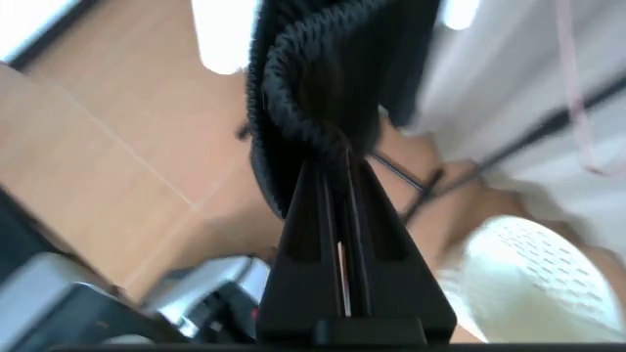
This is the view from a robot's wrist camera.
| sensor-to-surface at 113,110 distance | 1.41 m |
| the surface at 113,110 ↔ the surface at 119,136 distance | 0.14 m |
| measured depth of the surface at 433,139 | 1.32 m |
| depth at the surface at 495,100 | 0.85 m |
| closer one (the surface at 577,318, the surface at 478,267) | the surface at 577,318 |
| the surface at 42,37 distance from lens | 1.49 m |
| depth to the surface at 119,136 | 1.37 m |
